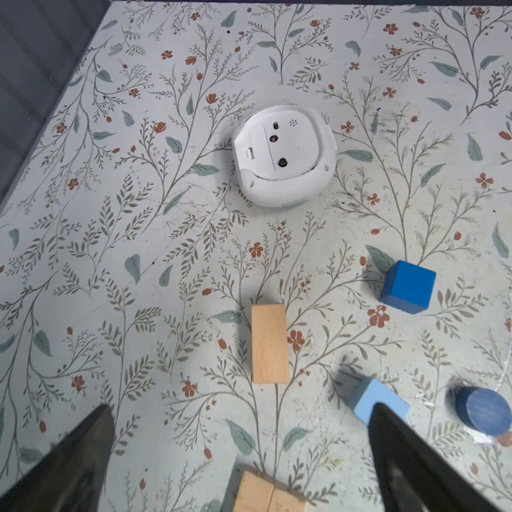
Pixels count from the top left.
[request] Check the distance from my fingertips to the tan bar near (x=269, y=344). [mm] No need to be exact.
[reply] 147 mm
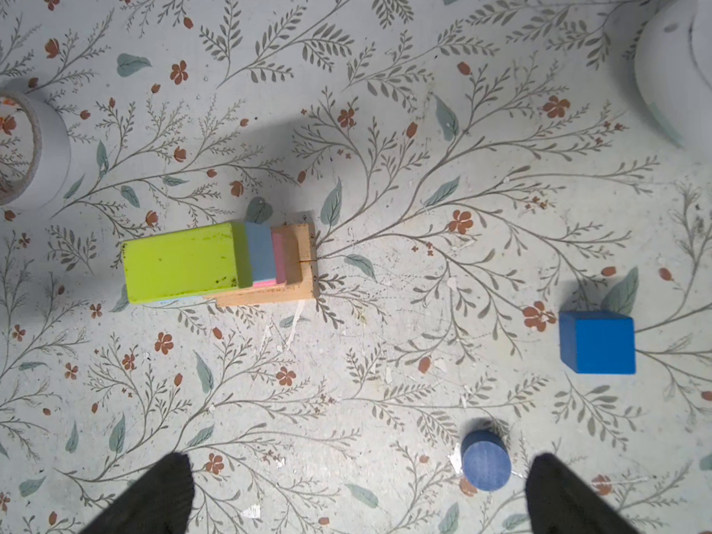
[request] Check the distance from my fingertips to the tape roll near (x=9, y=154). [mm] No need to be exact.
[reply] 414 mm
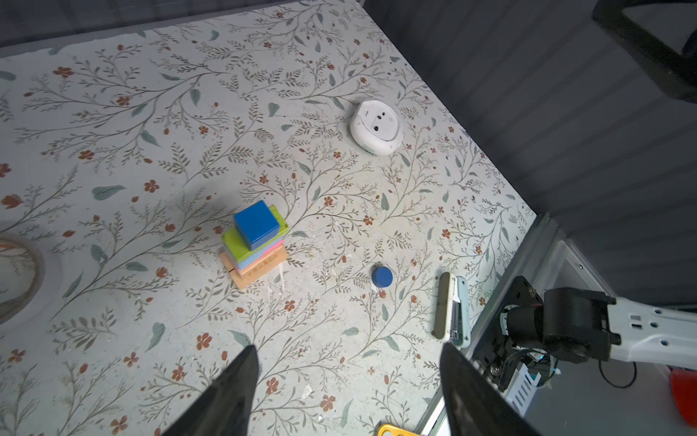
[request] Check the distance from my fingertips to the dark-blue wooden cube near (x=256, y=224). [mm] No need to be exact.
[reply] 162 mm
